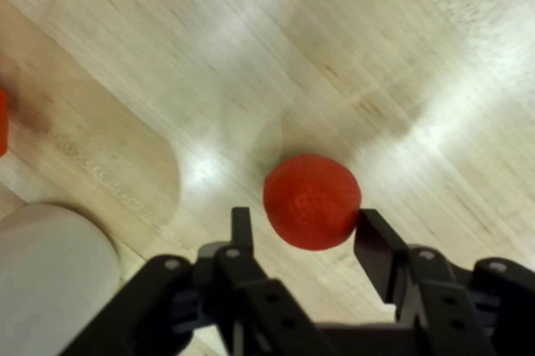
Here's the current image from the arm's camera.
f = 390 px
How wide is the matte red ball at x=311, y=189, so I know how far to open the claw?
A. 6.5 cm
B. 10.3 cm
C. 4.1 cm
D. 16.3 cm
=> C
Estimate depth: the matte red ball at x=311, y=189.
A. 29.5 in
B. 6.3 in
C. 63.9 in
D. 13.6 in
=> B
